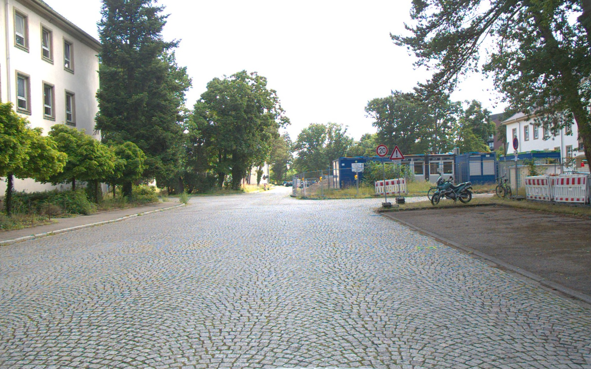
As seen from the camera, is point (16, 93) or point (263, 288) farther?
point (16, 93)

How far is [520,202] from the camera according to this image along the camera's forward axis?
21.6 metres

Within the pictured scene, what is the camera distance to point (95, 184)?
33643mm

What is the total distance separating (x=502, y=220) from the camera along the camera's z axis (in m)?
16.2

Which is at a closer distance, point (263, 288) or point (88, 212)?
point (263, 288)

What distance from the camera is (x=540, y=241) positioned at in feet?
37.3

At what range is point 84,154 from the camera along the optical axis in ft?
86.8

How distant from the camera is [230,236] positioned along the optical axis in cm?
1394

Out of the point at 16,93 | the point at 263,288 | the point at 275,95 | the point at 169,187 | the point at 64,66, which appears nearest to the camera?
the point at 263,288

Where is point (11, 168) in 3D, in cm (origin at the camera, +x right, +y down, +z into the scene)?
(-904, -49, 1614)

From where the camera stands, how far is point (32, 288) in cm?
749

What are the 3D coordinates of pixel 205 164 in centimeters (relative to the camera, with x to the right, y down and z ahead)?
(-1282, -277, 7192)

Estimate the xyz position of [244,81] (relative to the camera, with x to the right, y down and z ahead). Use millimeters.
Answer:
(-7521, -14367, 74050)

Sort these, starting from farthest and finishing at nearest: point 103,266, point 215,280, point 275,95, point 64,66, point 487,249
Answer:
1. point 275,95
2. point 64,66
3. point 487,249
4. point 103,266
5. point 215,280

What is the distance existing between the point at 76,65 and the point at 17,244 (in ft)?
79.6

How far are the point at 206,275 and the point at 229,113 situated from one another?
65.3 m

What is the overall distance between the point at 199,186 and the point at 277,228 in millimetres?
56592

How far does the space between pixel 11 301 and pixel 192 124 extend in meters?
56.9

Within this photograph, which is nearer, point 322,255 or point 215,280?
point 215,280

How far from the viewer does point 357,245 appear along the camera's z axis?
11.8m

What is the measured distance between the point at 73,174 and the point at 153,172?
30.3 ft

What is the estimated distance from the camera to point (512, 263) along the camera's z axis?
9.17 meters

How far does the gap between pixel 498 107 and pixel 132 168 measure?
76.1ft
